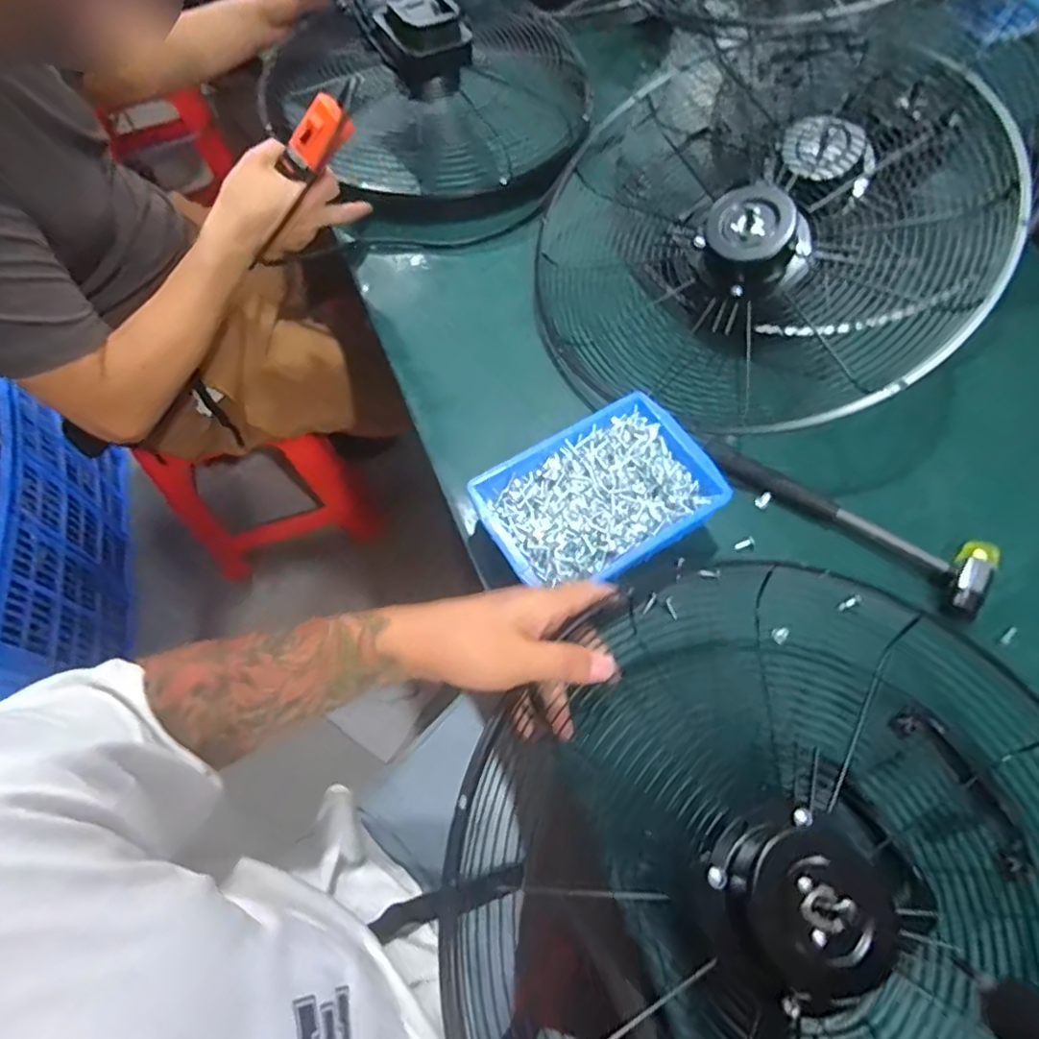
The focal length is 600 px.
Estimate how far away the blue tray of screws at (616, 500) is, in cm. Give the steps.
Edges: (500, 553), (698, 443)
Real size across the view ≈ 20.8 cm
Size in pixels = √((698 - 500)² + (553 - 443)²) = 227 px
Distance from the camera = focal length × real size / size in pixels = 600 × 20.8 / 227 = 55.0 cm
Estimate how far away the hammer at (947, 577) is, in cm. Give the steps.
Edges: (703, 448), (1000, 561)
Real size across the view ≈ 30.2 cm
Size in pixels = √((1000 - 703)² + (561 - 448)²) = 318 px
Distance from the camera = focal length × real size / size in pixels = 600 × 30.2 / 318 = 57.0 cm
